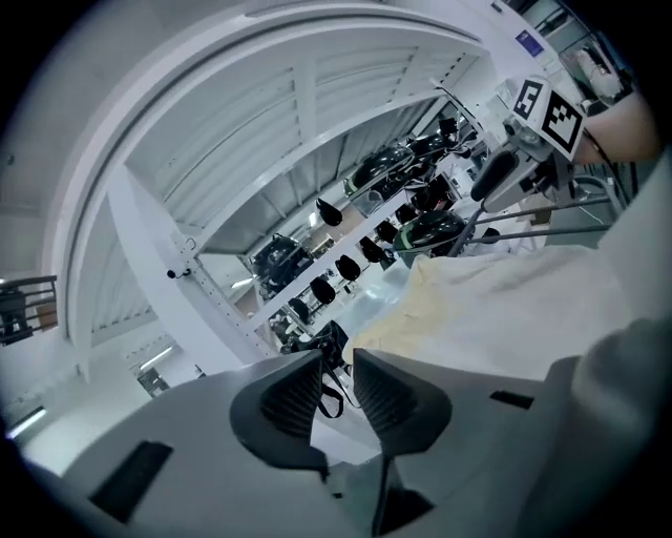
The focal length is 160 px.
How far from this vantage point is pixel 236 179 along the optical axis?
1.65 metres

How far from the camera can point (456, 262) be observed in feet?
1.12

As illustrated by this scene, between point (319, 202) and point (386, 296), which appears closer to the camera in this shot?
point (386, 296)

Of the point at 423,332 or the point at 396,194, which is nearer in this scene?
the point at 423,332

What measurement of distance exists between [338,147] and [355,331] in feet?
3.42

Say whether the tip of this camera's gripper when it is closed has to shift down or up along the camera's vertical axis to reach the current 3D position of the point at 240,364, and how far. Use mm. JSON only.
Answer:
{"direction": "down", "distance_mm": 310}

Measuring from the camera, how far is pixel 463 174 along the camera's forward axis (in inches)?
127.61

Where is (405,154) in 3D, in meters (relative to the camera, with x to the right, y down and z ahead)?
(0.325, -0.535, 0.599)

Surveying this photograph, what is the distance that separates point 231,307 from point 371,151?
1.49 meters

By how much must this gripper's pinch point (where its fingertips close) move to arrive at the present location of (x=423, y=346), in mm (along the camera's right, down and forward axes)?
(170, 97, 168)

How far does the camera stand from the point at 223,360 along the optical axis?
0.51 metres

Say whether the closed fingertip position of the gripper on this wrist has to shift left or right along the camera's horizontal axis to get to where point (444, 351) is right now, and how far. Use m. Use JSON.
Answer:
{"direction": "right", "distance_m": 0.190}

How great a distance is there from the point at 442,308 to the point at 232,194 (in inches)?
98.31

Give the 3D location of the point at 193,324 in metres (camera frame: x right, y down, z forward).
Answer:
(-0.553, 0.207, 0.482)

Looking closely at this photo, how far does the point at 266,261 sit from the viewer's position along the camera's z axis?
26.11 inches

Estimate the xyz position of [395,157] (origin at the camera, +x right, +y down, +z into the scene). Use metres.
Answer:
(0.279, -0.531, 0.619)

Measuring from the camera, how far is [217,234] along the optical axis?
62.8cm

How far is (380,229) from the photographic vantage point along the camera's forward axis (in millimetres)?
1274

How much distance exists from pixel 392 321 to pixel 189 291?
750 millimetres

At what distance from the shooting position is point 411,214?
126.0cm

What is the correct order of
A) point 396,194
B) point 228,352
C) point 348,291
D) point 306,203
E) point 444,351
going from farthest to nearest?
1. point 348,291
2. point 306,203
3. point 396,194
4. point 228,352
5. point 444,351

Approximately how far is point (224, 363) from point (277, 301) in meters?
0.34

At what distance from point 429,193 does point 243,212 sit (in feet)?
5.03

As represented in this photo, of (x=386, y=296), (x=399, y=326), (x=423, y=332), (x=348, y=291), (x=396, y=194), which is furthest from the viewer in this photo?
(x=348, y=291)

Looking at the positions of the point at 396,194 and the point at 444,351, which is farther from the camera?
the point at 396,194

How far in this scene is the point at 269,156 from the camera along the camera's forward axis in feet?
5.60

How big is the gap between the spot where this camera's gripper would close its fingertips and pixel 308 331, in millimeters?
1213
